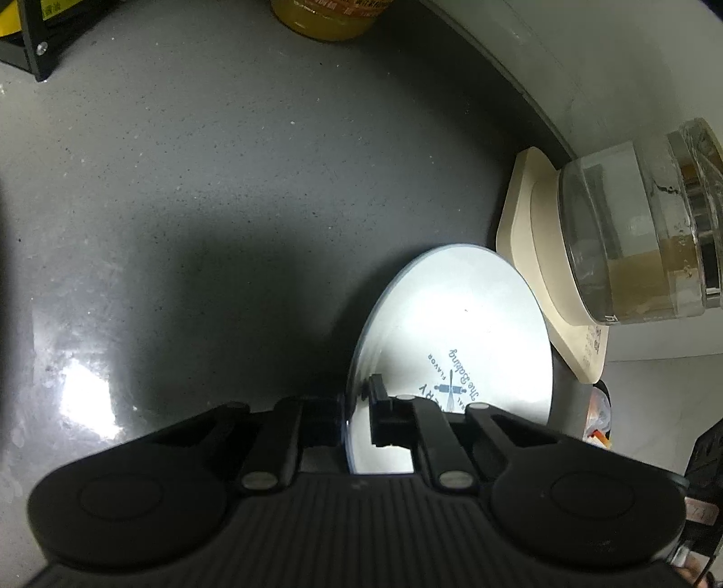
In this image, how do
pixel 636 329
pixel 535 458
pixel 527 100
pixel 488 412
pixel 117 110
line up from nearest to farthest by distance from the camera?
pixel 535 458
pixel 488 412
pixel 117 110
pixel 527 100
pixel 636 329

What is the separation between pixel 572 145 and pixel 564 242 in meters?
0.157

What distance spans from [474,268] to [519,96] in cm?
19.5

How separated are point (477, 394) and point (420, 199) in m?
0.133

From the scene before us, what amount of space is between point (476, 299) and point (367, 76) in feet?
0.570

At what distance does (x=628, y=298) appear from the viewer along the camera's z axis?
0.611ft

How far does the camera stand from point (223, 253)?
0.146m

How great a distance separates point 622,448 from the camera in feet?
2.042

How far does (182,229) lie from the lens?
137 mm

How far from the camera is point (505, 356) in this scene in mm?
210

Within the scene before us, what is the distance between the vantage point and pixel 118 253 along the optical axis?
0.394 ft

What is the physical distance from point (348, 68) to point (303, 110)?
62 mm

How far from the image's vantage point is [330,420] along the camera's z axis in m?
0.105

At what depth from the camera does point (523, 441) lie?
0.080m

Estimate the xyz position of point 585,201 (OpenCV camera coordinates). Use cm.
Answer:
(16.0, -7.2, 19.2)

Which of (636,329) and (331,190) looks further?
(636,329)

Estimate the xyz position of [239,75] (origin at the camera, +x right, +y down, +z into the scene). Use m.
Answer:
(-0.070, -0.133, 0.155)

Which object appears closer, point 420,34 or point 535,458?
point 535,458

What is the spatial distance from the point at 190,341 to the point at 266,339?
0.118 ft

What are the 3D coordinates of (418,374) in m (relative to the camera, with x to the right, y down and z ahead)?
(0.033, 0.040, 0.185)

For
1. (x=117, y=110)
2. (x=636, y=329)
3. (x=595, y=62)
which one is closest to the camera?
(x=117, y=110)

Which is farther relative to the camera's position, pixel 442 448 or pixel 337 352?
pixel 337 352

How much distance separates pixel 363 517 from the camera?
5.0 centimetres
